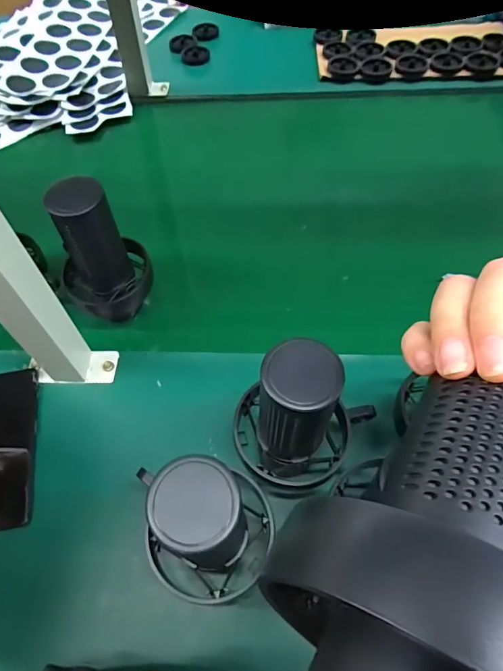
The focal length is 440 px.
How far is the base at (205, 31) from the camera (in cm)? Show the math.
Edge pixels: (191, 32), (219, 32)
Physical span ~ 5.3 cm
Span in the image = 219 - 191 = 28 px
Distance from the camera = focal length * physical span / span in the image = 440 * 5.3 / 28 = 83.3 cm
